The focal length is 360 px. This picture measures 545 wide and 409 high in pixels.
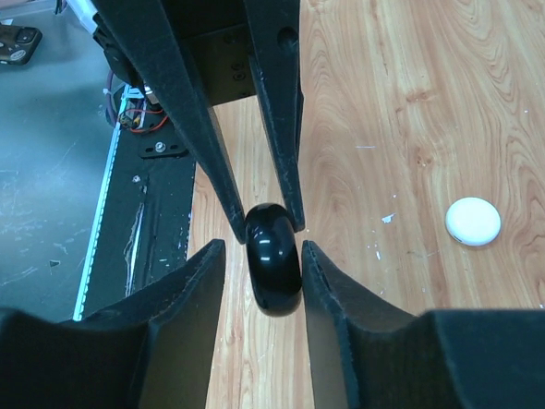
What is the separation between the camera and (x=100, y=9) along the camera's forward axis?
111 millimetres

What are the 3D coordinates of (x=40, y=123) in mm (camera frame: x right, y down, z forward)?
(-353, -124, 546)

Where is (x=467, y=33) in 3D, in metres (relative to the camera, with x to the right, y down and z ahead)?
(0.258, -0.225, 0.464)

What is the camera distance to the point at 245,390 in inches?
13.49

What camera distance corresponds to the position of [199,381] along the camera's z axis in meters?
0.101

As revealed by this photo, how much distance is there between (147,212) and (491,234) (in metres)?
0.379

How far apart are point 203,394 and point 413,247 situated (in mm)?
307

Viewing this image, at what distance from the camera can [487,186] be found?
14.85 inches

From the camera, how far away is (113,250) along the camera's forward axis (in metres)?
0.430

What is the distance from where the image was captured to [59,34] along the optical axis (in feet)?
2.063

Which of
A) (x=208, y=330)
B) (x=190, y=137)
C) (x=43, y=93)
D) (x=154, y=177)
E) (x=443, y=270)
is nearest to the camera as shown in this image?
(x=208, y=330)

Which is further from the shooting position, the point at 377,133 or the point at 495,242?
the point at 377,133

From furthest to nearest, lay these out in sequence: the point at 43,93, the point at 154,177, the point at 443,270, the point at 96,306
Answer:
the point at 43,93 → the point at 154,177 → the point at 96,306 → the point at 443,270

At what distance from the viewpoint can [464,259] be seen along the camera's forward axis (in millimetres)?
352

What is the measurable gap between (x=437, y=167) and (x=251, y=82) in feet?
0.951

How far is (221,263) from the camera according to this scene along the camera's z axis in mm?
137

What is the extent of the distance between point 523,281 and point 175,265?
0.356 m

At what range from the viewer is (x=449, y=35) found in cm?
46.8

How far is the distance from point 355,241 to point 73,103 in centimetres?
46.9

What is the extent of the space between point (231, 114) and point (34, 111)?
32.5cm

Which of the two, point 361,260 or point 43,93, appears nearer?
point 361,260

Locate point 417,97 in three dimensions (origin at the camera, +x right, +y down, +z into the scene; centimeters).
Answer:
(18.0, -13.3, 43.9)

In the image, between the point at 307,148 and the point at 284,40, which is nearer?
the point at 284,40
